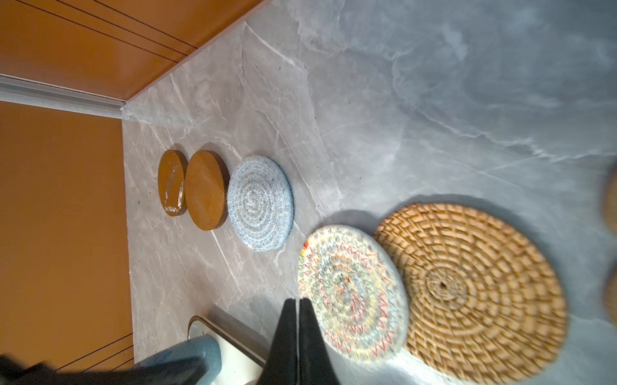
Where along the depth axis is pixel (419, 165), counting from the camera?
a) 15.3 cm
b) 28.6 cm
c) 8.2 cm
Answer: a
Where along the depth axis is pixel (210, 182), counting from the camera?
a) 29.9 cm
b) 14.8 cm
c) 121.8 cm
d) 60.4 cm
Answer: a
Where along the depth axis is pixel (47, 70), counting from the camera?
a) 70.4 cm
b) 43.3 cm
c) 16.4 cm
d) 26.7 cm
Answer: b
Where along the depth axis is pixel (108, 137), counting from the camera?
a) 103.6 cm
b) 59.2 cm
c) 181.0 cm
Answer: b
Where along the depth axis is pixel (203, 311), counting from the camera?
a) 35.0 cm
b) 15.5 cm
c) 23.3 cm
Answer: a
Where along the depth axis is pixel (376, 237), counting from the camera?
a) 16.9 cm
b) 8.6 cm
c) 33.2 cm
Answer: a
